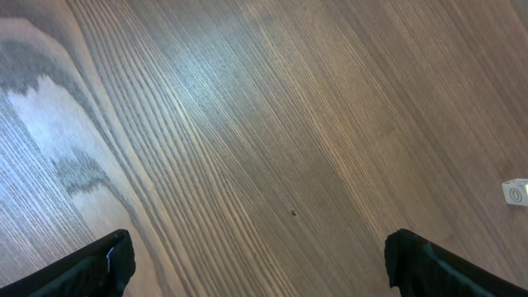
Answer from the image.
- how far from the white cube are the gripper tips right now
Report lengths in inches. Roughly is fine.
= 17
